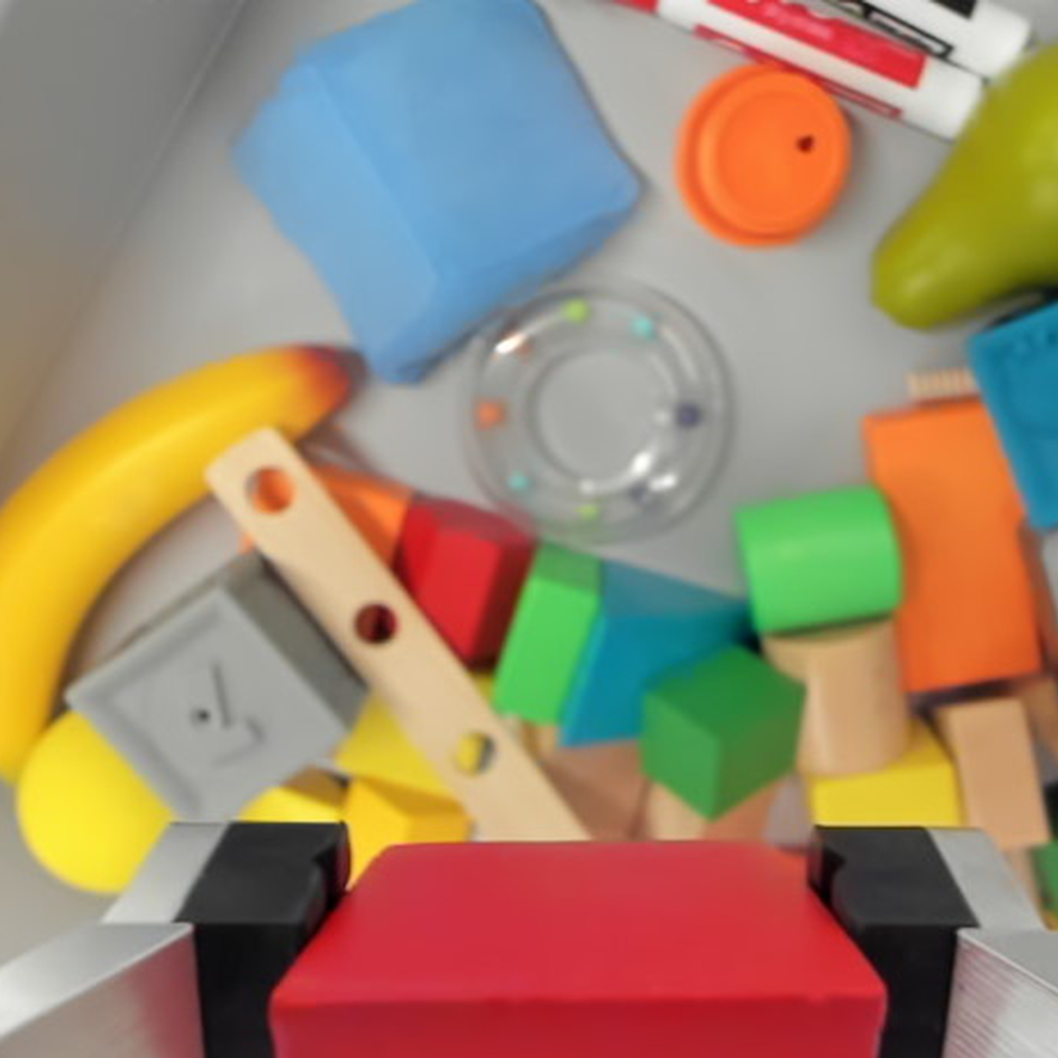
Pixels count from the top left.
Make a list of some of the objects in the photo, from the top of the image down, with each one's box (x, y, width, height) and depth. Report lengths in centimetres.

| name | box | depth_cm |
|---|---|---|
| red marker | [618, 0, 367, 140] | 32.8 |
| orange plastic cap | [678, 66, 174, 181] | 32.0 |
| orange wooden block | [863, 401, 179, 291] | 36.9 |
| wooden strip with holes | [208, 431, 381, 409] | 34.9 |
| orange wooden block | [316, 465, 96, 98] | 35.5 |
| gray rectangular block | [66, 554, 300, 266] | 31.6 |
| orange wooden block | [763, 621, 146, 155] | 36.0 |
| orange wooden block | [934, 698, 117, 154] | 35.7 |
| orange wooden block | [540, 742, 108, 101] | 38.1 |
| orange wooden block | [641, 783, 140, 57] | 38.8 |

